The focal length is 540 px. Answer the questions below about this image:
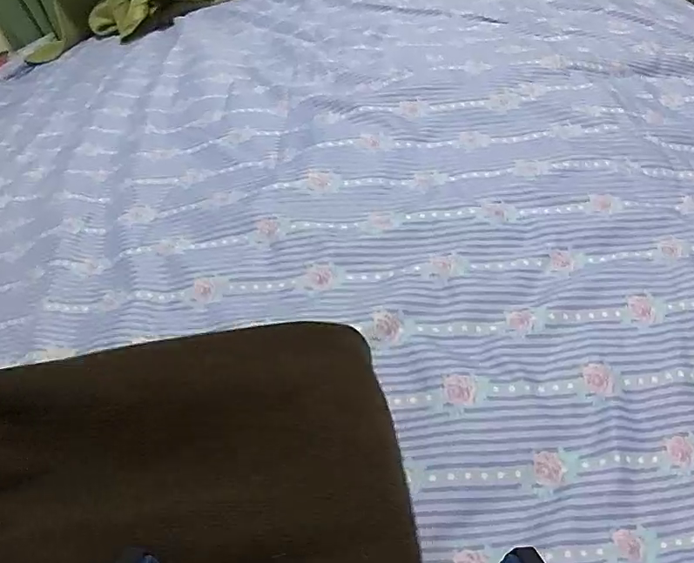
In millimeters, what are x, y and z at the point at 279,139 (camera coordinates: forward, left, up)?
(505, 63, 139)

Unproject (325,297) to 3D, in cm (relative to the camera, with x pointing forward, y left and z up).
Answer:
(36.3, 1.5, -1.0)

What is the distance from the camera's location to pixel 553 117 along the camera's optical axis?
0.469 meters

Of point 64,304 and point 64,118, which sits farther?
point 64,118

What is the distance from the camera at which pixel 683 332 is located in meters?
0.299

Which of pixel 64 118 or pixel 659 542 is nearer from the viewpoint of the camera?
pixel 659 542

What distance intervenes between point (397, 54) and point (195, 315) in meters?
0.413

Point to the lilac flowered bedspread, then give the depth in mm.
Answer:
[624, 240], 357 mm

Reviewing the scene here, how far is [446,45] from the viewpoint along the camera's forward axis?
1.993 ft

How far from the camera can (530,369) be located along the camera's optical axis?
30.1cm

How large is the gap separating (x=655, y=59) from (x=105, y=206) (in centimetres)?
65.3

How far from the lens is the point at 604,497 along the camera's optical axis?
24.0 cm

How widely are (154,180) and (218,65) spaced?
0.255 meters

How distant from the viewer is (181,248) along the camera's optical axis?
0.427 meters

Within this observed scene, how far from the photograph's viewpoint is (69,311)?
1.338 feet

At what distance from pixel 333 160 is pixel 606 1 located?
621 millimetres

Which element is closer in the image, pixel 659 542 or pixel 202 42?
pixel 659 542

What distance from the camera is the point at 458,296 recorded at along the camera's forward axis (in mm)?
345
